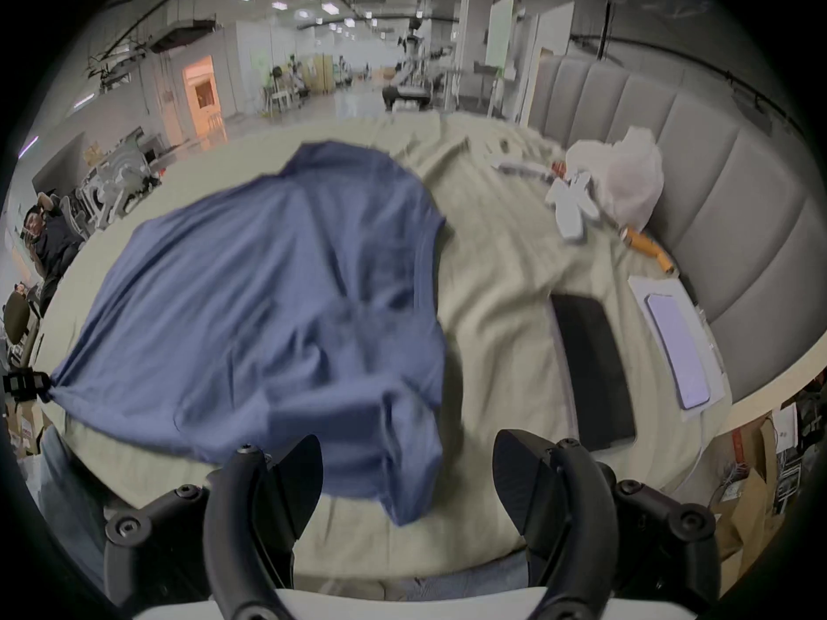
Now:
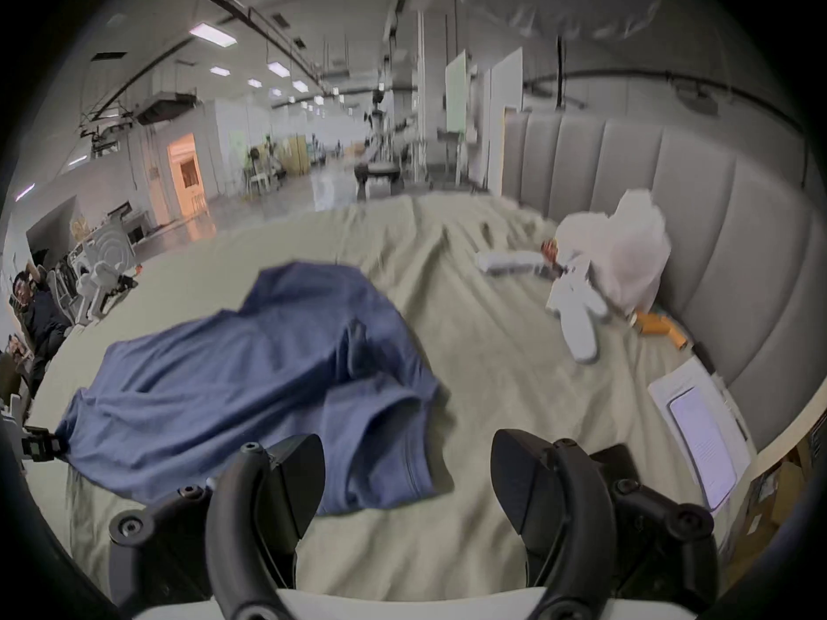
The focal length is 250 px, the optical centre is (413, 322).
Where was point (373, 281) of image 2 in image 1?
[399, 160]
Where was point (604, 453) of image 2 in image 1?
[581, 300]
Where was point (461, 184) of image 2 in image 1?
[493, 117]
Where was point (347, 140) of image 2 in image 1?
[376, 64]
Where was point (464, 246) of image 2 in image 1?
[482, 151]
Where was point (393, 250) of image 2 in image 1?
[418, 145]
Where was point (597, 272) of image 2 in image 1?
[595, 186]
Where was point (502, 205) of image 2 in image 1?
[525, 132]
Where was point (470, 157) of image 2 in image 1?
[505, 94]
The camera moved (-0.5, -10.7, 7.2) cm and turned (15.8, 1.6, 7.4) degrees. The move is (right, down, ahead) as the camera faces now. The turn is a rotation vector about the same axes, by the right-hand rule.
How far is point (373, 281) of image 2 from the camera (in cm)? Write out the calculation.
In image 1: (399, 160)
Lens distortion: too large to triangulate
Depth by eye ≈ 40.0 cm
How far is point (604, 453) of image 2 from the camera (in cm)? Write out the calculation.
In image 1: (581, 300)
Lens distortion: too large to triangulate
Depth by eye ≈ 17.0 cm
